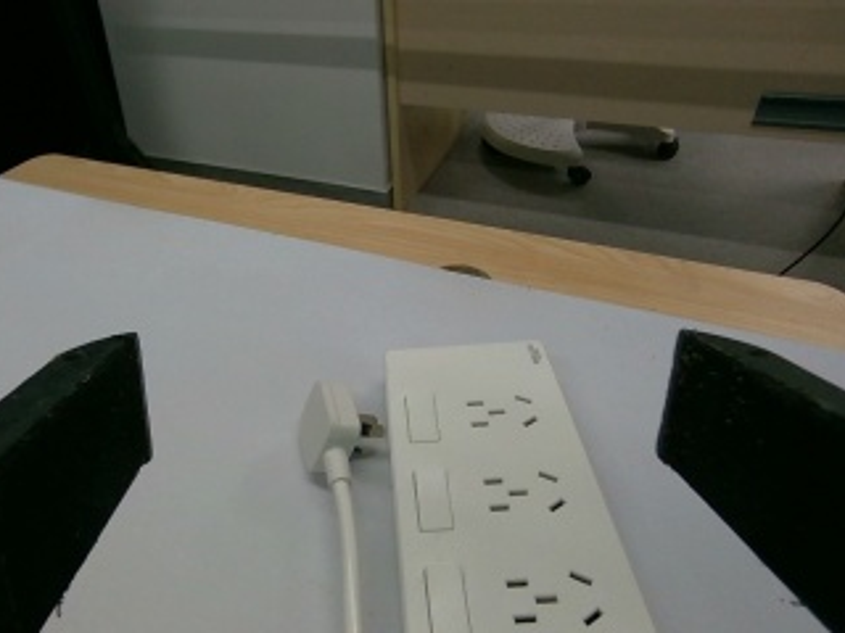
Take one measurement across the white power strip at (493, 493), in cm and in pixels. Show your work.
Real size ≈ 8.4 cm
Endpoints: (397, 501), (597, 485)
Apparent size = √((597 - 397)² + (501 - 485)²) = 201 px
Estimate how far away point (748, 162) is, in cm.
183.0
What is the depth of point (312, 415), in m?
0.28
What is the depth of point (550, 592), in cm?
20.7
